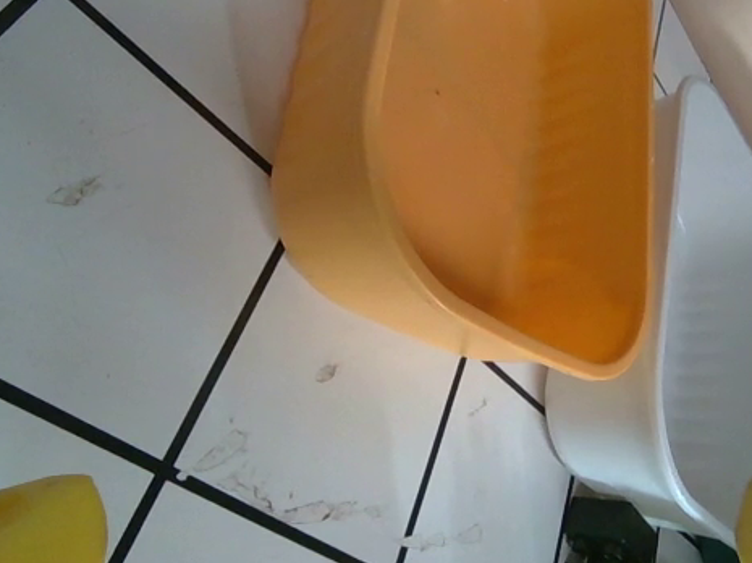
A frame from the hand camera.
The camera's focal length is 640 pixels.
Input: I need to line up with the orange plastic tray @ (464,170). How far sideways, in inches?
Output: right by 0.9 in
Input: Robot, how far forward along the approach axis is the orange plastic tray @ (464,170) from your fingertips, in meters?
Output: 0.213 m
